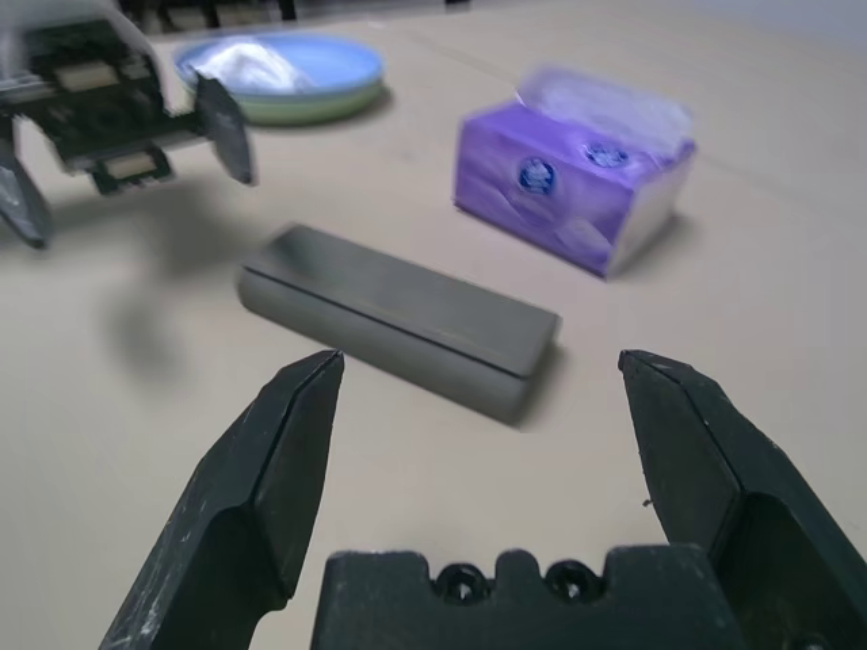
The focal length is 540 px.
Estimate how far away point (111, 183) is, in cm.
25.1
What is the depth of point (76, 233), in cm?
32.1
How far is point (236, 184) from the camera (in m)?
0.38
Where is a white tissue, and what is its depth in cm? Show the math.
Pixel: (642, 121)
Edges: (524, 79), (688, 136)
Apparent size = √((688 - 524)² + (136 - 79)²) = 174 px
True size ≈ 11.0 cm
Depth = focal length · true size / apparent size = 540 · 11.0 / 174 = 34.1 cm
